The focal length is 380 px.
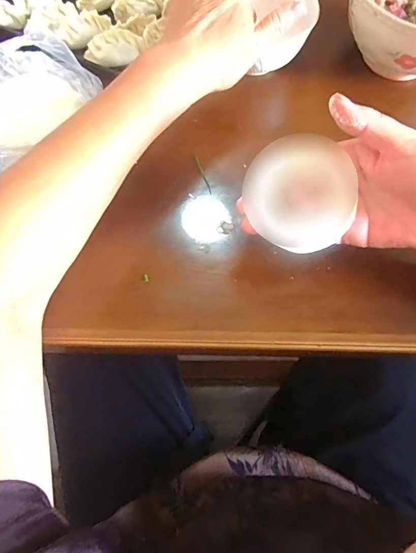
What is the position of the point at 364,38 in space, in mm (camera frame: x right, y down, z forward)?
(153, -233, 367)

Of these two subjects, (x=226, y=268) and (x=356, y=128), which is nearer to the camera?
(x=356, y=128)

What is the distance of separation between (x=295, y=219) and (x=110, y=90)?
0.554ft

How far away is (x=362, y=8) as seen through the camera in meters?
0.340

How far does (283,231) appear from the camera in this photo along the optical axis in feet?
0.921

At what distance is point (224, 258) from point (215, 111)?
17.1cm

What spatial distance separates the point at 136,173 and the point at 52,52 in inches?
5.09

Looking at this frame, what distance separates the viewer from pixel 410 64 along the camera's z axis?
0.358 meters

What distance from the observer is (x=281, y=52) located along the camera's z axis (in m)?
0.369

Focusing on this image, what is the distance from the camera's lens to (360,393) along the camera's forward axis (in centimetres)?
53.6

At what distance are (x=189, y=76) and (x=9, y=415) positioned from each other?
0.272 m

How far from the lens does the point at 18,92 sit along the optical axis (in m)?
0.335

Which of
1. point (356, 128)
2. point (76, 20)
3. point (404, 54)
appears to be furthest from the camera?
point (76, 20)

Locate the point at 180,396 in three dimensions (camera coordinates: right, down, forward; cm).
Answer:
(-4.3, 18.9, 61.6)

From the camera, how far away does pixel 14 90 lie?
0.335 metres

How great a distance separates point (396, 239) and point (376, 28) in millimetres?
212

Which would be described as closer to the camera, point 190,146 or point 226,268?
point 226,268

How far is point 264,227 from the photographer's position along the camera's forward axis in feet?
0.921

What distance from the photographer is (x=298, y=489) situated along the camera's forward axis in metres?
0.398

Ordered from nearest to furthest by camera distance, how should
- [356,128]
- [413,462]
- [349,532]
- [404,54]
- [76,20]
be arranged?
1. [356,128]
2. [349,532]
3. [404,54]
4. [76,20]
5. [413,462]

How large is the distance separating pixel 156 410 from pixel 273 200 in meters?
0.367

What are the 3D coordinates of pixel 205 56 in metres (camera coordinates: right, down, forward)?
(-0.002, -0.181, 0.309)

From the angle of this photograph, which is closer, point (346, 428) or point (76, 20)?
point (76, 20)
